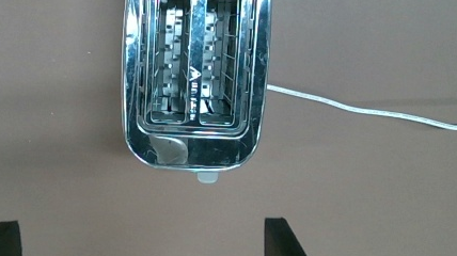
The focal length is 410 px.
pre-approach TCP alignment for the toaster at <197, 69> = 4.2 cm to the right / 3.4 cm up
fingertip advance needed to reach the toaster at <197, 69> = 28.7 cm
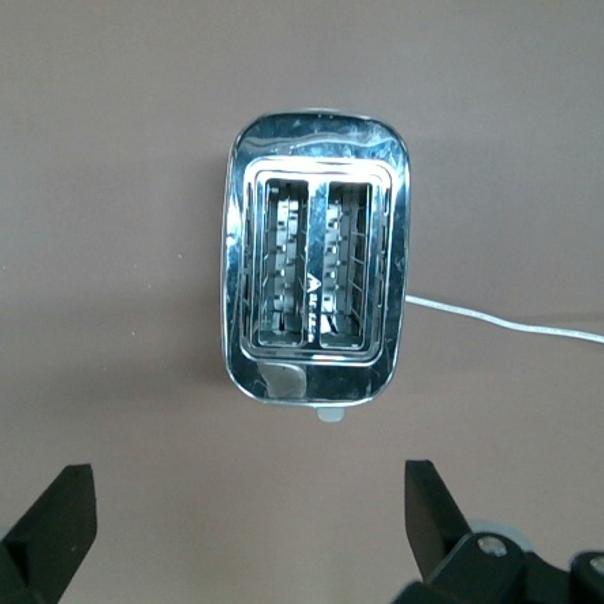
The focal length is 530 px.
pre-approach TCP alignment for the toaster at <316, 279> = 4.0 cm to the right / 2.7 cm up
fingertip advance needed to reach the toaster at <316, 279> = 28.7 cm
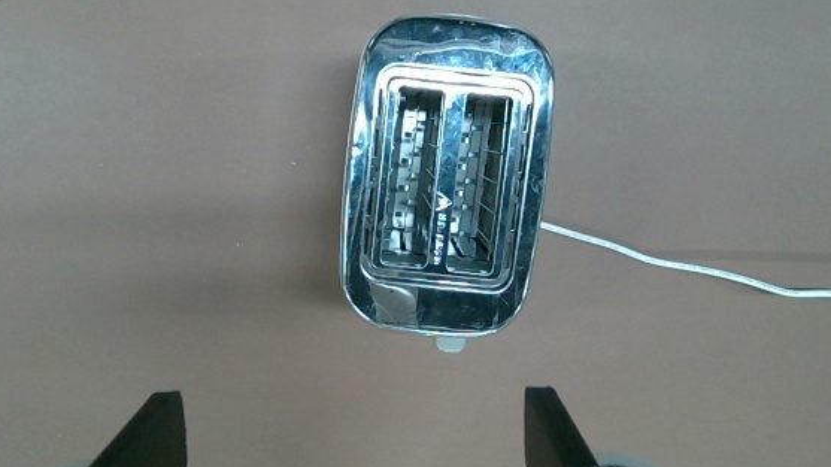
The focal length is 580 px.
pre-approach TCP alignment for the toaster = 5.6 cm to the right / 2.7 cm up
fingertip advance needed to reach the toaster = 29.4 cm
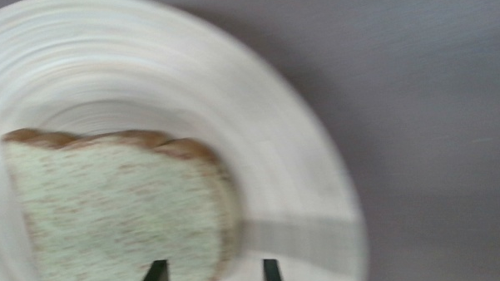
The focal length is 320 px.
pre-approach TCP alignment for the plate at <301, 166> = 4.7 cm to the right / 5.3 cm up
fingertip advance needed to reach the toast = 3.8 cm
